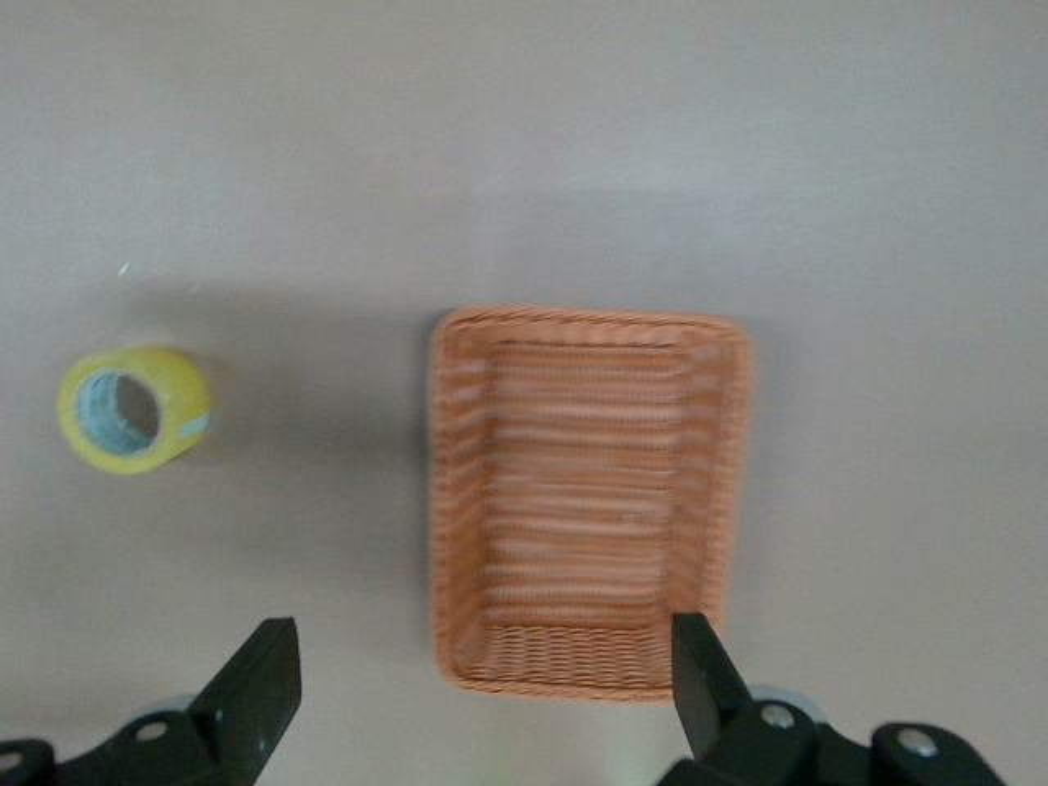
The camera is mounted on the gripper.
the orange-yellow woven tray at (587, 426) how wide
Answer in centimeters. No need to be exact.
Approximately 25cm
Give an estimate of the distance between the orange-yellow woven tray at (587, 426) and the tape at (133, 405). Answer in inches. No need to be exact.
Approximately 16in
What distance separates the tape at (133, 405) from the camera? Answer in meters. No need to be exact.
Approximately 0.58m
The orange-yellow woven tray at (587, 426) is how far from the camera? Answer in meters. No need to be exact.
Approximately 0.56m
